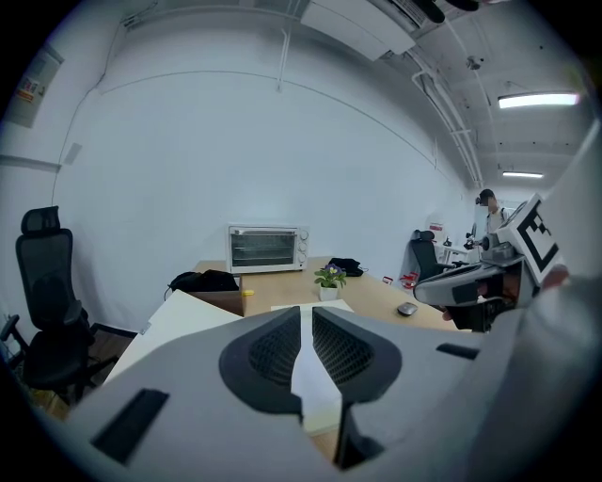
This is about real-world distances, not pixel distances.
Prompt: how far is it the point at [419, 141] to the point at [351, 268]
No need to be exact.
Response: They're about 213cm apart.

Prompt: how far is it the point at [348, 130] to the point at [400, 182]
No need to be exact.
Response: They're about 84cm apart.

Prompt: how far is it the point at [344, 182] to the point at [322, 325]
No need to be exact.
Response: They're about 116cm apart.

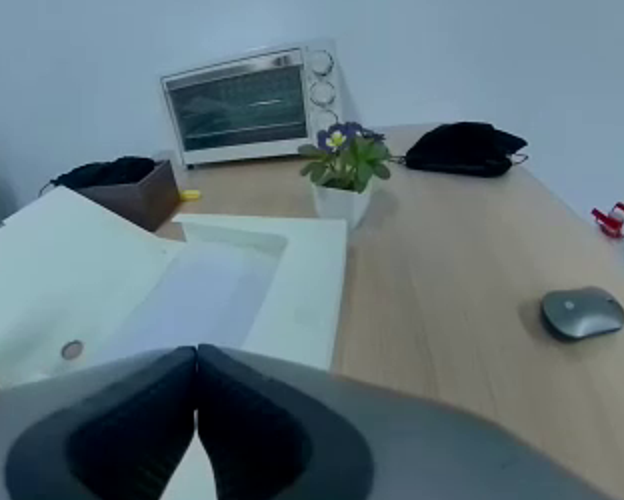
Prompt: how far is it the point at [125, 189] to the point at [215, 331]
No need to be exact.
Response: They're about 31cm apart.

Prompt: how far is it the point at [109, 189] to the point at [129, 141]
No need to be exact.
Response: They're about 66cm apart.

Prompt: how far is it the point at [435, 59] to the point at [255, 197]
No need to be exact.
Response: They're about 67cm apart.

